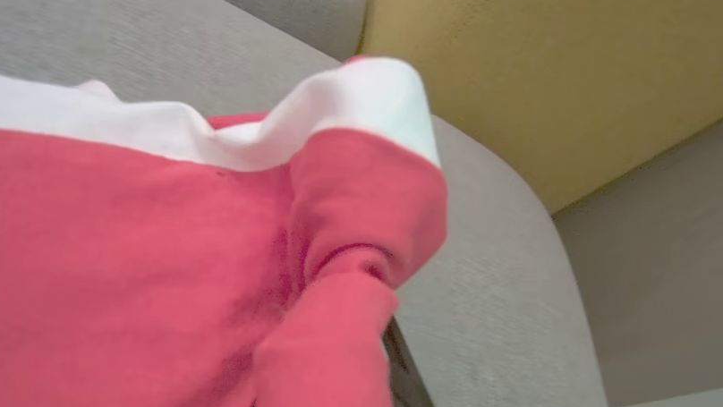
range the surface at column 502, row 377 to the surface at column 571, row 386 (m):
0.07
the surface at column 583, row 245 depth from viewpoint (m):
0.54
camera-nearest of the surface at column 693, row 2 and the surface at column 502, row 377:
surface at column 502, row 377
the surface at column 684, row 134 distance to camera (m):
0.45
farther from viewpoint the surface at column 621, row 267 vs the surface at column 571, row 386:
surface at column 621, row 267
